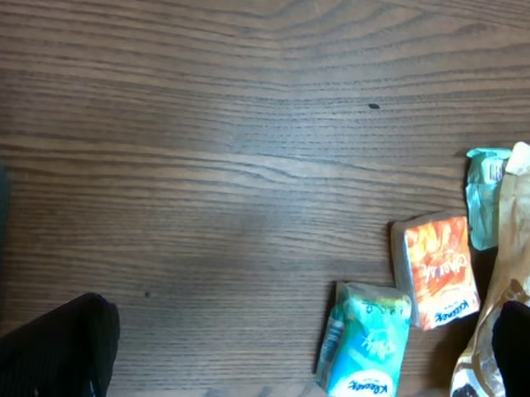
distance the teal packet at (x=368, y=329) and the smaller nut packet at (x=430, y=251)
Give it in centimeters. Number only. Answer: 6.9
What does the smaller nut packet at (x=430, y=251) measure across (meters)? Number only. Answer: 0.056
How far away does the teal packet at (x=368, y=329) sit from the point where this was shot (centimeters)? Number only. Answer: 25.9
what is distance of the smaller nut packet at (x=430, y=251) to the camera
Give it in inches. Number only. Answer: 10.9
